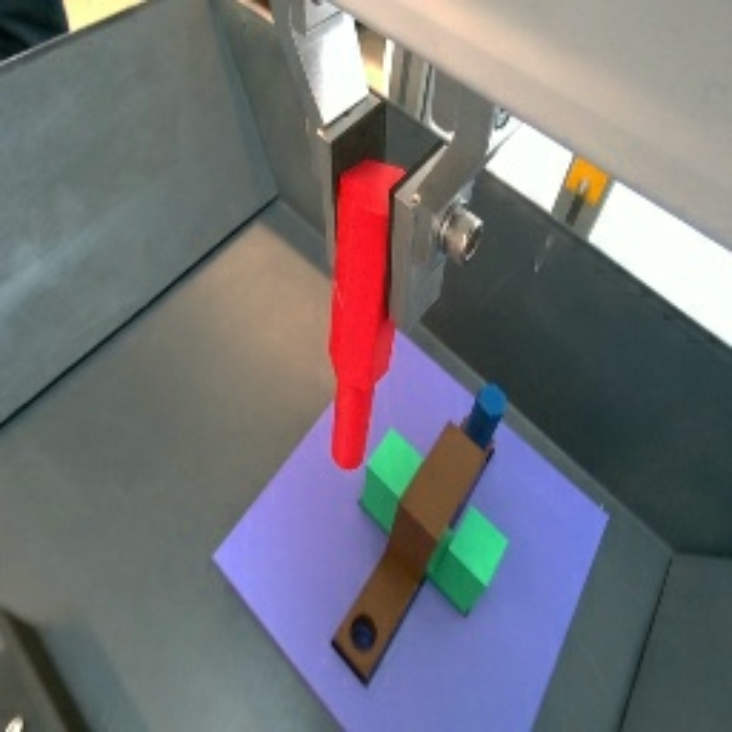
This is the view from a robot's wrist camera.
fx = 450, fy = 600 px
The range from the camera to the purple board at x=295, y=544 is 13.5 inches.
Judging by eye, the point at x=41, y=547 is 15.0 inches from the camera.
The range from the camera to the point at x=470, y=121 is 4.0 inches.
